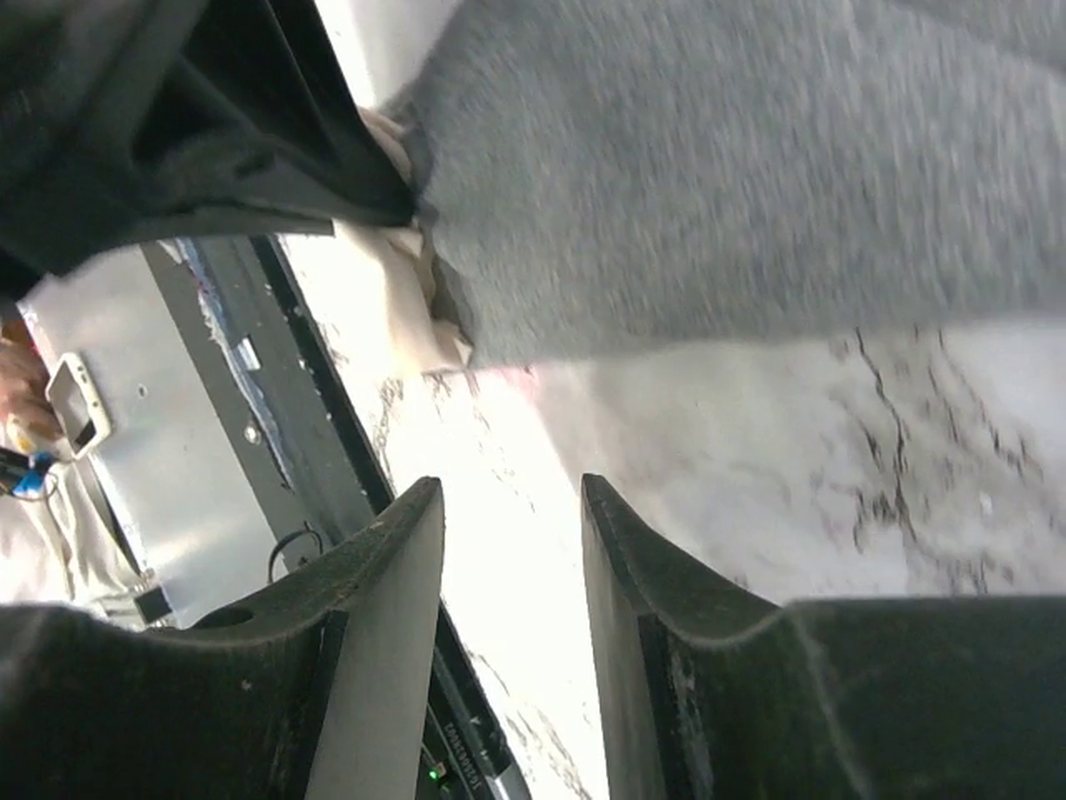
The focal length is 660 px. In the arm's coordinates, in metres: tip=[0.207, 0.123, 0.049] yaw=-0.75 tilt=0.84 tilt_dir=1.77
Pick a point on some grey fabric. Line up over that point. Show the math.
Grey fabric: at (645, 174)
Spot straight below the gripper: (613, 431)
Error right in the picture ≈ 0.007 m
Error up in the picture ≈ 0.066 m
Picture right, in the arm's axes = (cos(yaw), sin(yaw)) = (cos(-0.75), sin(-0.75)) = (0.732, -0.682)
Picture up, in the arm's axes = (-sin(yaw), cos(yaw)) = (0.682, 0.732)
Move = error right × picture right + error up × picture up = 0.007 × (0.732, -0.682) + 0.066 × (0.682, 0.732) = (0.050, 0.044) m
New position = tip + move = (0.207, 0.123) + (0.050, 0.044) = (0.257, 0.167) m
Length of the move = √(0.050² + 0.044²) = 0.067 m
Lined up before moving (within 0.02 m)? 0.067 ≥ 0.02, so no
